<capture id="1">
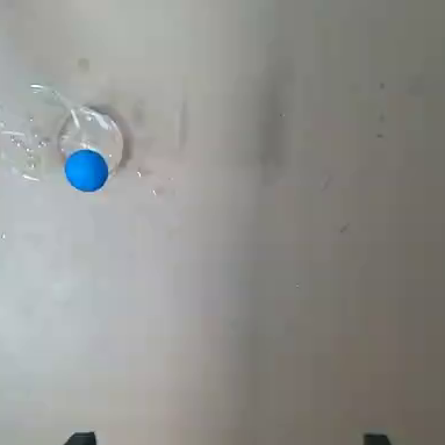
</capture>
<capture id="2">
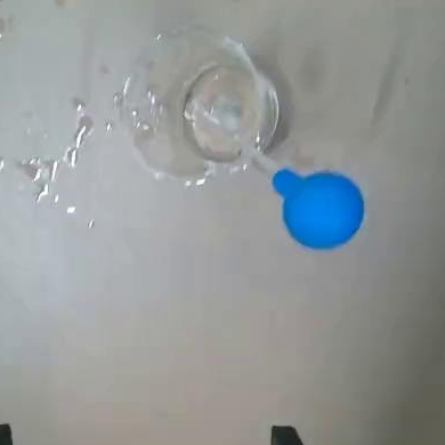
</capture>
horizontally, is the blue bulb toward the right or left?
right
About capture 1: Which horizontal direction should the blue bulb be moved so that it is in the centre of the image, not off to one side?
right
